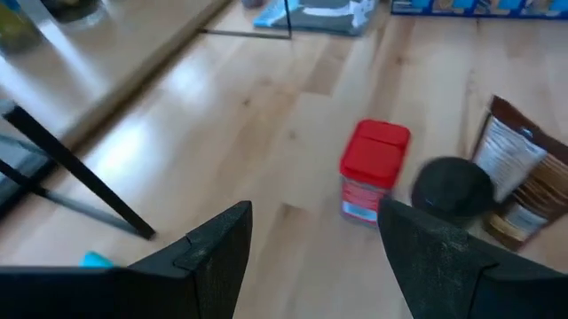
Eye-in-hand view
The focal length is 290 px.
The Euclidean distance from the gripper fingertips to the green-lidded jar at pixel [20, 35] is 14.0 in.
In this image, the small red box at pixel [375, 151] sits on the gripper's right.
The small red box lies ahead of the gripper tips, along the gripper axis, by 4.9 in.
